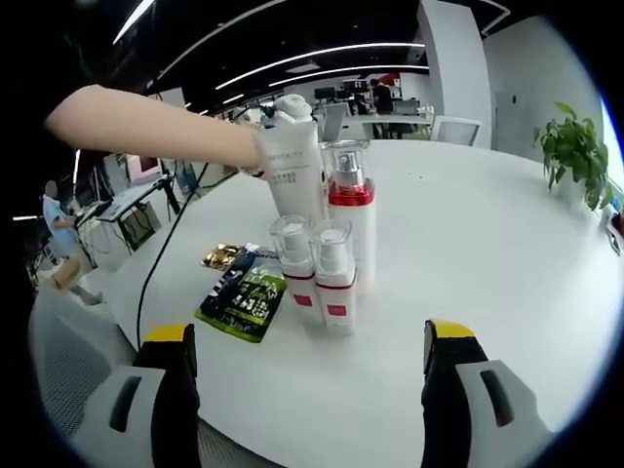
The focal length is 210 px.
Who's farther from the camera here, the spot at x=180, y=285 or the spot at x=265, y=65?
the spot at x=265, y=65
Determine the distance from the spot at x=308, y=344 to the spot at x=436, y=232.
~26.0 cm
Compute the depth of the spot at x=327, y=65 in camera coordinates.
~415.0 cm
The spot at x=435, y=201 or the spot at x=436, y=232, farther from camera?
the spot at x=435, y=201
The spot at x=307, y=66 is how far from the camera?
~415.9 cm
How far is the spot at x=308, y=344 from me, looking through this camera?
~19.1 cm
